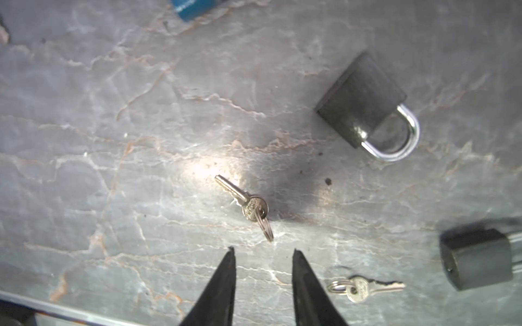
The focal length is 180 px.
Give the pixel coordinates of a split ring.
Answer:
[265,227]

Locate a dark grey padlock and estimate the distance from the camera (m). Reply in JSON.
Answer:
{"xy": [364, 104], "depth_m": 0.085}

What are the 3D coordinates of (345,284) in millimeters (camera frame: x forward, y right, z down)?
(131, 58, 85)

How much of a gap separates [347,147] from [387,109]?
2.6 cm

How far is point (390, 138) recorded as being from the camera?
0.100 m

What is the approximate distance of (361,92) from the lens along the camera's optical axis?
84 millimetres

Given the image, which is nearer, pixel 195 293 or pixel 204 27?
pixel 204 27

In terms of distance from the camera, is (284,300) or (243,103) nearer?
(243,103)

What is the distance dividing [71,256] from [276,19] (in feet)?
0.726

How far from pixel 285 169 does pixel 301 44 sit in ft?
0.206

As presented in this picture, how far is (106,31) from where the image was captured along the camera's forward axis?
0.098 metres

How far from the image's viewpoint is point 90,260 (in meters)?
0.148

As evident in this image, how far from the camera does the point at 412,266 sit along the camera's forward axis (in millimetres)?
122

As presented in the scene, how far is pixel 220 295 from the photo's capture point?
0.075m

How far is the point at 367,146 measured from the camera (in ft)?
0.316

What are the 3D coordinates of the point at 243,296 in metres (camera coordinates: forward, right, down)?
(0.143, -0.017, 0.102)

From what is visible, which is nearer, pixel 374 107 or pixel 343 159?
pixel 374 107

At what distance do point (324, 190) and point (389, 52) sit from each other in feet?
0.245

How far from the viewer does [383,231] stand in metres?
0.117
